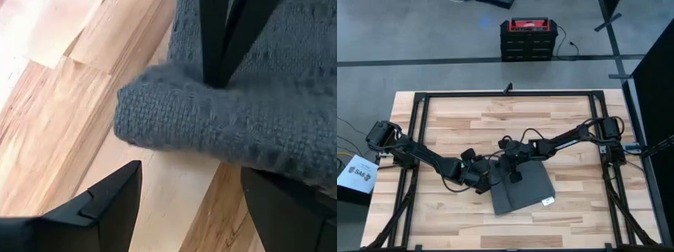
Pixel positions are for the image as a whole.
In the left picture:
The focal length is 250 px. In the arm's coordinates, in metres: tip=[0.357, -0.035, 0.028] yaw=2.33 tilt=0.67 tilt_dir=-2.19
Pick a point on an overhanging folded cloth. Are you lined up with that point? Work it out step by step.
Overhanging folded cloth: pixel (321, 169)
Going straight down, the gripper lands at: (198, 179)
Gap right in the picture ≈ 0.045 m
Gap up in the picture ≈ -0.002 m
Picture right, in the arm's axes = (cos(yaw), sin(yaw)) = (cos(2.33), sin(2.33)) = (-0.688, 0.725)
Picture up, in the arm's axes = (-sin(yaw), cos(yaw)) = (-0.725, -0.688)
Move = gap right · picture right + gap up · picture up = 0.045 · (-0.688, 0.725) + (-0.002) · (-0.725, -0.688) = (-0.030, 0.034) m
Target = tip + move = (0.357, -0.035) + (-0.030, 0.034) = (0.327, -0.001) m
Length of the move = √((-0.030)² + 0.034²) = 0.045 m
Lined up (within 0.02 m)? 0.045 ≥ 0.02, so no
